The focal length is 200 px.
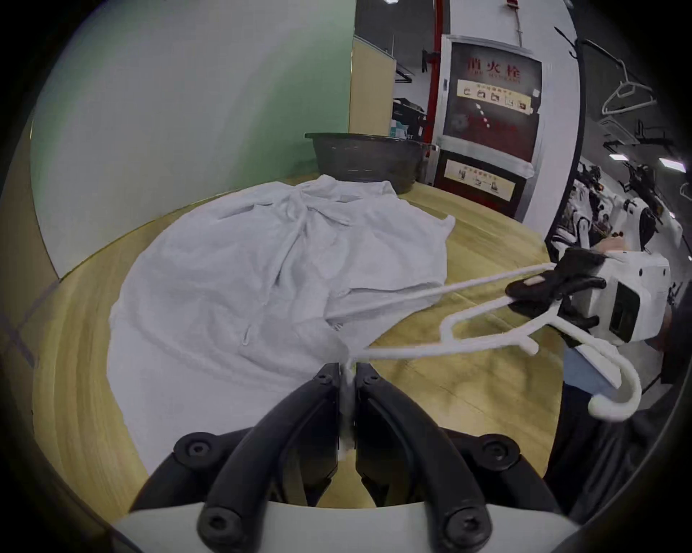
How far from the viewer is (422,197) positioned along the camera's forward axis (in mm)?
524

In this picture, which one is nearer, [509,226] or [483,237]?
[483,237]

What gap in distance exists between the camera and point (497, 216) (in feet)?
1.601

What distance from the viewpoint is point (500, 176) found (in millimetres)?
878

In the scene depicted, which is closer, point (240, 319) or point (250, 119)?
point (240, 319)

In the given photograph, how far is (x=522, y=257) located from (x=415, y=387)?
356mm

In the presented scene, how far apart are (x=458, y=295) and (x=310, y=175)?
0.643 meters

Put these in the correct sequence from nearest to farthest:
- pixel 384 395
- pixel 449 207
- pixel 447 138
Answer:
pixel 384 395, pixel 449 207, pixel 447 138

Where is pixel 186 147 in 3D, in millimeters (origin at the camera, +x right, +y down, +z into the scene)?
(-421, -344, 361)

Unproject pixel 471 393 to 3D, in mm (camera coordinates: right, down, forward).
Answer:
(98, 90, 125)

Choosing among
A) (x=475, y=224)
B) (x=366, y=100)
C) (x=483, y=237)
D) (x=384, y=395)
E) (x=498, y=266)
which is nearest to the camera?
(x=384, y=395)

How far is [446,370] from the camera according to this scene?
14.2 cm

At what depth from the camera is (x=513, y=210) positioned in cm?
91.3

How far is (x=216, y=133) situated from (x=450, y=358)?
2.270 feet

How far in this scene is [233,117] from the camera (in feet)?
1.334

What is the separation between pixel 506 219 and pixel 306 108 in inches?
29.24

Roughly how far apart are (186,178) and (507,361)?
0.728 m

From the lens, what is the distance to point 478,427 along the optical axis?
101 mm

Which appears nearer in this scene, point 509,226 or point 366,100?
point 509,226

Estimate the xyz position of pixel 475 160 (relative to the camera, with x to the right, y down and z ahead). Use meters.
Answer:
(0.767, -0.693, 0.931)

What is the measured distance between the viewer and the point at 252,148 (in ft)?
1.661

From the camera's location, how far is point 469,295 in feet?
0.695

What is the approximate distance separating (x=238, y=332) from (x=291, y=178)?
621 millimetres
